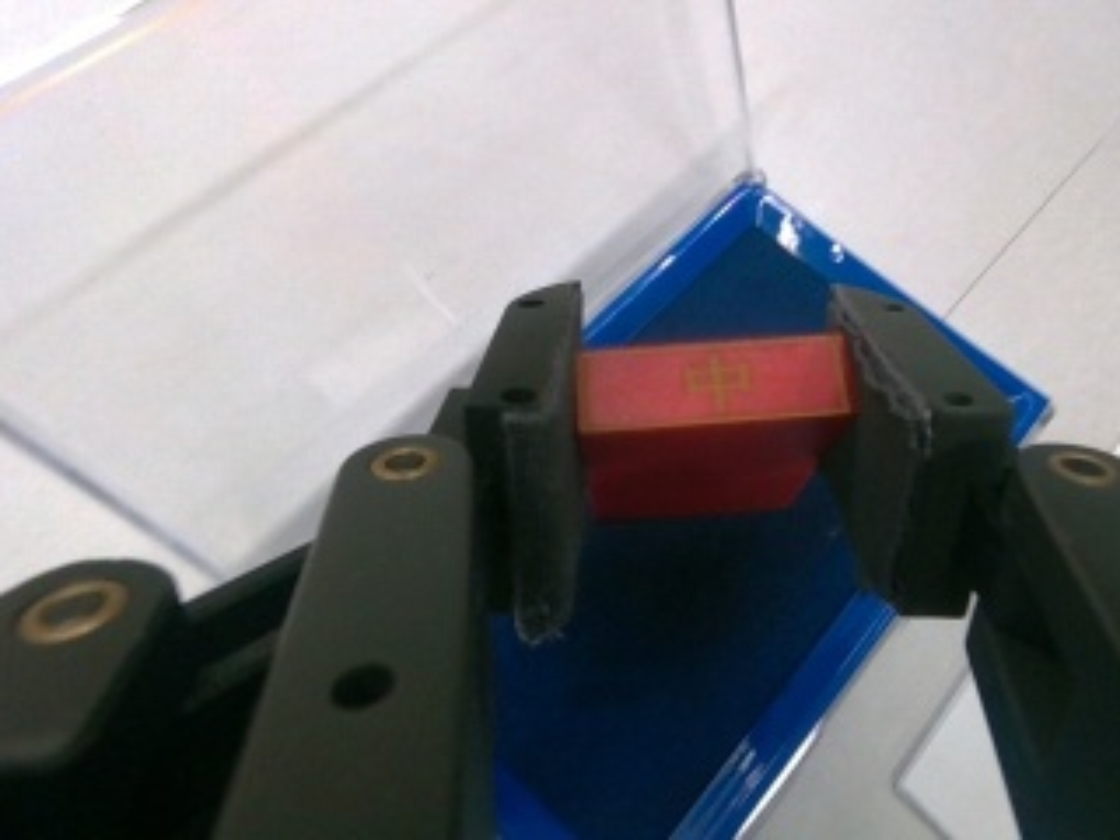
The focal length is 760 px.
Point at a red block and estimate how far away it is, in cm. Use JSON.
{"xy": [715, 418], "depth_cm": 9.7}
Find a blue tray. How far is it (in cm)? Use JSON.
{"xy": [659, 708], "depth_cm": 13.1}
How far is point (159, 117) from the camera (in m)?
0.188
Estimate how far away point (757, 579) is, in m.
0.141
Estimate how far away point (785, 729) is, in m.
0.130
